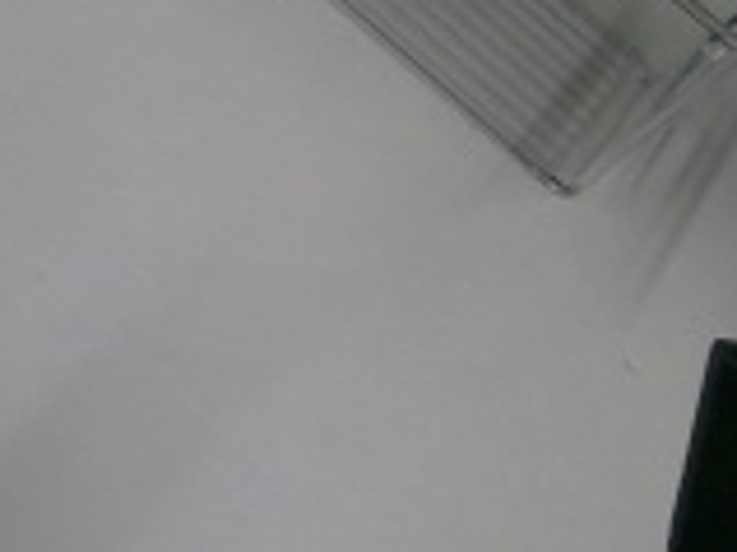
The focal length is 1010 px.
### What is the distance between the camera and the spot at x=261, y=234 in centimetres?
28.6 cm.

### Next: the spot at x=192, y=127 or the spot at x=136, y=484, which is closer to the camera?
The spot at x=136, y=484.

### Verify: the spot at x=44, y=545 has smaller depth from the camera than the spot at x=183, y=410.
Yep.

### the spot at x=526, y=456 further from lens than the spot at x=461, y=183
Nope.

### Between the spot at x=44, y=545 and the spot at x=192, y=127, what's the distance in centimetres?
13.5 cm.

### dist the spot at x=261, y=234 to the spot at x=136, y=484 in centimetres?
8.7 cm.

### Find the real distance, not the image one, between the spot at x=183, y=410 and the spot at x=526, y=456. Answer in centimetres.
10.3 cm.

